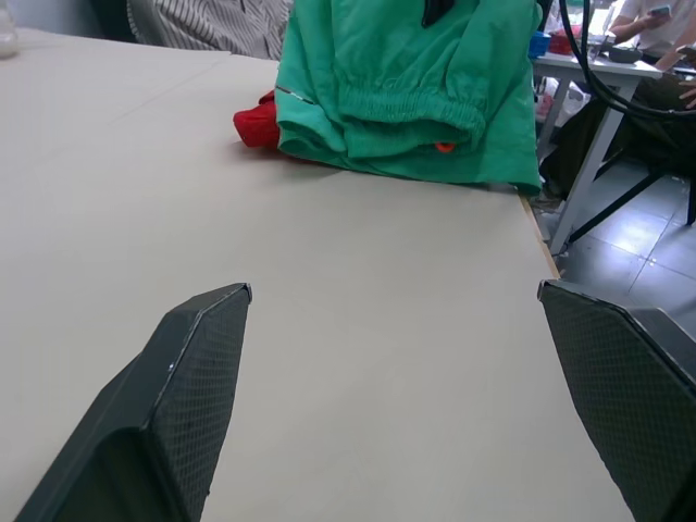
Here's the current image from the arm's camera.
Query: Can you tell how far pixel column 579, row 195 is from the camera in centimeters? Number only.
Result: 100.0
Query: depth check: pixel column 355, row 170 beyond pixel column 648, row 343? Answer yes or no.
Result: yes
Query: how far is it pixel column 2, row 493 to pixel column 648, row 343
(in centimeters) Number only.
Result: 19.1
Query: Work out how far pixel column 355, row 170 is from pixel column 233, row 28. (in centimeters) Number only.
Result: 69.9
Query: What's the depth to pixel column 437, row 213 in centimeters? Number only.
Result: 32.6
